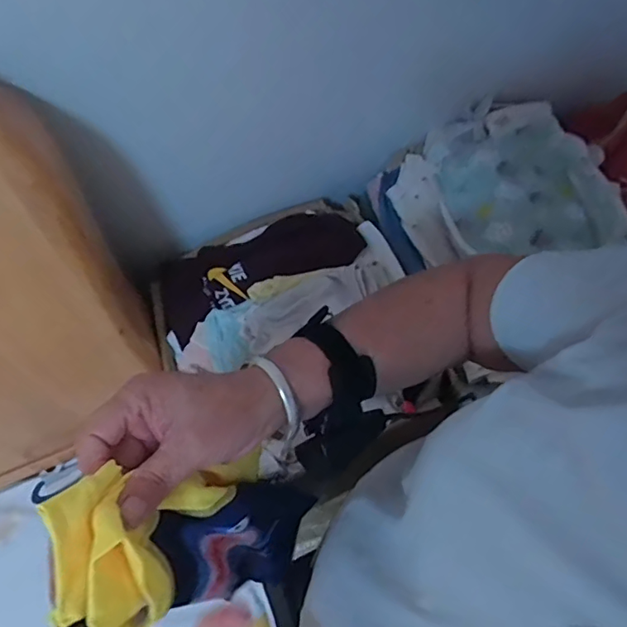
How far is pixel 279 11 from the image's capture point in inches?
32.80

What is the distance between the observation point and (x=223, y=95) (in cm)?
113.1

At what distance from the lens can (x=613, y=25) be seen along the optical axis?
60.1 centimetres

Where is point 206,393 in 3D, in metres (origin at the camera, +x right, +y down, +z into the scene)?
(-0.061, 0.045, 0.308)

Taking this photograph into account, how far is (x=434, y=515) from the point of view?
30.2 centimetres

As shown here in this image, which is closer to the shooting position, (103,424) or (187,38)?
(103,424)

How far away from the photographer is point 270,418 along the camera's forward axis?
34.2 cm

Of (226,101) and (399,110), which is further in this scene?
(226,101)

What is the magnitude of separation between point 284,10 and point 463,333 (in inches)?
25.46

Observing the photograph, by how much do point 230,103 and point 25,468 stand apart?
79.6 cm

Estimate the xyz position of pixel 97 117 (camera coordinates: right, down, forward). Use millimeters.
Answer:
(-550, -497, 1382)

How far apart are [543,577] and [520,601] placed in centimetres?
1.5

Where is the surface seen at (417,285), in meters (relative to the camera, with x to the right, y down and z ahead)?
(0.076, -0.020, 0.401)

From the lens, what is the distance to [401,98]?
77.3 centimetres

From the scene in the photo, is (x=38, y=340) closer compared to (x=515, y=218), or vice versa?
(x=38, y=340)

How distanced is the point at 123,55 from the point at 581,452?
1.261 metres

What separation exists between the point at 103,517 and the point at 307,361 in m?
0.153

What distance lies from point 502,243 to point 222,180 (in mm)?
872

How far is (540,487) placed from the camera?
0.847 feet

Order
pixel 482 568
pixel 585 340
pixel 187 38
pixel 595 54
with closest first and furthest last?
1. pixel 482 568
2. pixel 585 340
3. pixel 595 54
4. pixel 187 38

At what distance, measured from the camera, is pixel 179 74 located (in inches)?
45.54

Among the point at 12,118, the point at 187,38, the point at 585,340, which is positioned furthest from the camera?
the point at 187,38

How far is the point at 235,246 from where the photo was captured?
2.700 feet
